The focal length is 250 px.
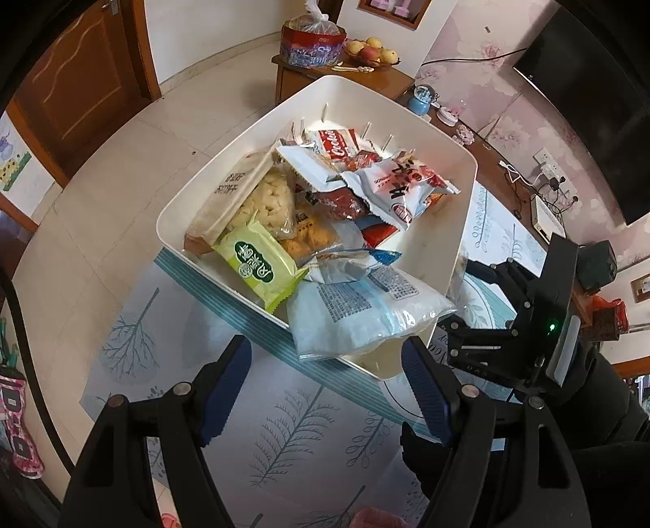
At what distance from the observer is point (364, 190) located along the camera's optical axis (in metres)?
0.235

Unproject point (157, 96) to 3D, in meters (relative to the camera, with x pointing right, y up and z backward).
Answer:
(-1.119, 1.213, -1.072)

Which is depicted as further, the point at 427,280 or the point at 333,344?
the point at 427,280

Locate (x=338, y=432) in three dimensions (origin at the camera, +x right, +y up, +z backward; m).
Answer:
(0.015, -0.162, -0.221)

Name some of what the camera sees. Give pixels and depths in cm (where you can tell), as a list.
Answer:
- green packet (255, 268): 17.4 cm
- white box (544, 211)
- white plastic bin (195, 191): 19.8 cm
- fruit bowl (371, 50)
- red box (313, 44)
- pale blue bag (353, 312): 16.3 cm

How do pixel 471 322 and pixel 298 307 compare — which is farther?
pixel 471 322

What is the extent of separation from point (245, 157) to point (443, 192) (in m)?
0.206

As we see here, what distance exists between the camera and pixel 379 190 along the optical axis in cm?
22.4

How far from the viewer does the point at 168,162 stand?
969 mm

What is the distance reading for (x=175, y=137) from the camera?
1.020 m

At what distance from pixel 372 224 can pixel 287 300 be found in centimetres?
12.3

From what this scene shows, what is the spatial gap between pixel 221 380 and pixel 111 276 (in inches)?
43.10

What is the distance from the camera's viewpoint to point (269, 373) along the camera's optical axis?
22.7 cm

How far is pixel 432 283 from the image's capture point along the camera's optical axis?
0.219 m

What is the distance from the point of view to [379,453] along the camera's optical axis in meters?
0.220

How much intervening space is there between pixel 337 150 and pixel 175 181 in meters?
0.989

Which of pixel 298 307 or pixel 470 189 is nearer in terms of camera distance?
pixel 298 307

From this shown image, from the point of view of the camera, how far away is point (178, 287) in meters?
0.232
